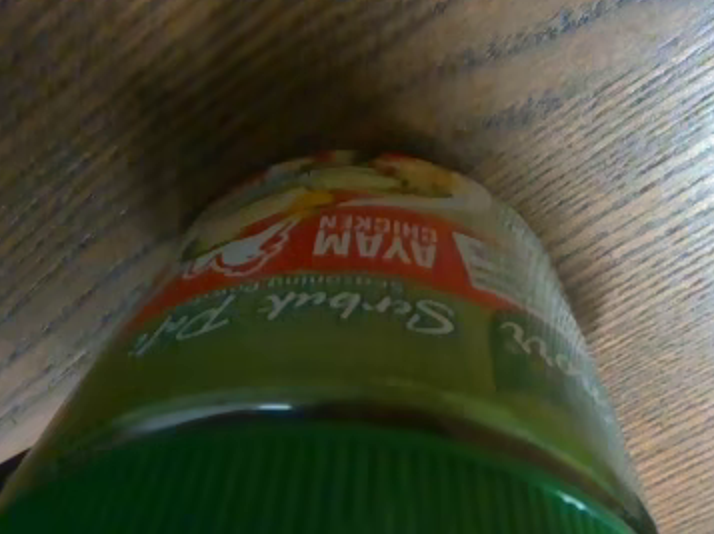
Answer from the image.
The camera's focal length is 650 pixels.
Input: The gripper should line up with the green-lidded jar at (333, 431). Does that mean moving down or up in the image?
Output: Up
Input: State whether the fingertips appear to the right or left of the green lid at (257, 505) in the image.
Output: Right
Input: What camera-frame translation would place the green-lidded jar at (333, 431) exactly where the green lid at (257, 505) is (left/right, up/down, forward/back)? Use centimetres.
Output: Left 0.4 cm; down 0.4 cm; back 0.4 cm
